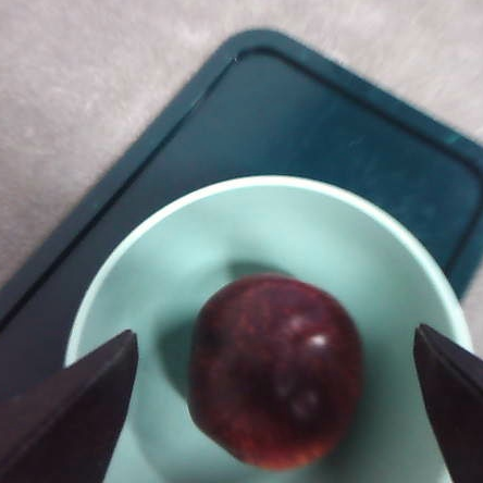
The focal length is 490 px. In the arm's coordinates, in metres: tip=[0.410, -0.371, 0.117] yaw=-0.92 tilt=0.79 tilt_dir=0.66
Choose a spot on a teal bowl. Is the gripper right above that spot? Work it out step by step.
Teal bowl: at (379, 267)
Going straight down, the gripper lands at: (282, 359)
Gap right in the image ≈ 0.036 m
Gap up in the image ≈ 0.038 m
Image right, in the arm's axes = (cos(yaw), sin(yaw)) = (cos(-0.92), sin(-0.92)) = (0.606, -0.796)
Image up, in the arm's axes = (-sin(yaw), cos(yaw)) = (0.796, 0.606)
Move = gap right × image right + gap up × image up = 0.036 × (0.606, -0.796) + 0.038 × (0.796, 0.606) = (0.052, -0.006) m
Goal = tip + move = (0.410, -0.371) + (0.052, -0.006) = (0.462, -0.377) m
Distance to move = √(0.052² + (-0.006)²) = 0.052 m
Lined up (within 0.02 m)? 0.052 ≥ 0.02, so no
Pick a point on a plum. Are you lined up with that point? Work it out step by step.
Plum: at (277, 370)
Going straight down, the gripper lands at: (282, 359)
Gap right in the image ≈ -0.002 m
Gap up in the image ≈ -0.004 m
Image right, in the arm's axes = (cos(yaw), sin(yaw)) = (cos(-0.92), sin(-0.92)) = (0.606, -0.796)
Image up, in the arm's axes = (-sin(yaw), cos(yaw)) = (0.796, 0.606)
Move = gap right × image right + gap up × image up = -0.002 × (0.606, -0.796) + (-0.004) × (0.796, 0.606) = (-0.004, -0.001) m
Goal = tip + move = (0.410, -0.371) + (-0.004, -0.001) = (0.406, -0.372) m
Distance to move = √((-0.004)² + (-0.001)²) = 0.004 m
Lined up (within 0.02 m)? 0.004 < 0.02, so yes
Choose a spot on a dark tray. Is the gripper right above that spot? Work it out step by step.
Dark tray: at (302, 113)
Going straight down, the gripper lands at: (282, 359)
Gap right in the image ≈ 0.010 m
Gap up in the image ≈ 0.129 m
Image right, in the arm's axes = (cos(yaw), sin(yaw)) = (cos(-0.92), sin(-0.92)) = (0.606, -0.796)
Image up, in the arm's axes = (-sin(yaw), cos(yaw)) = (0.796, 0.606)
Move = gap right × image right + gap up × image up = 0.010 × (0.606, -0.796) + 0.129 × (0.796, 0.606) = (0.109, 0.070) m
Goal = tip + move = (0.410, -0.371) + (0.109, 0.070) = (0.519, -0.301) m
Distance to move = √(0.109² + 0.070²) = 0.130 m
Lined up (within 0.02 m)? 0.130 ≥ 0.02, so no
